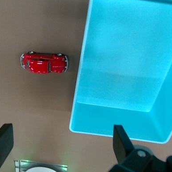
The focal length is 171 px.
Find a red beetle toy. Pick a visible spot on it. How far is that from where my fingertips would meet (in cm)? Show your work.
Where the fingertips would meet: at (64, 128), depth ≈ 16.4 cm
Red beetle toy: at (44, 62), depth ≈ 39.8 cm
Forward = object depth - fingertip depth = 39.8 - 16.4 = 23.4 cm
Right of the fingertips ≈ -6.2 cm
Down from the fingertips ≈ -6.9 cm
Distance = sqrt(forward^2 + right^2 + down^2) = sqrt(23.4^2 + (-6.2)^2 + (-6.9)^2) = 25.2 cm
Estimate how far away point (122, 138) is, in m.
0.122
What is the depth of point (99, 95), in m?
0.477
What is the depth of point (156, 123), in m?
0.449
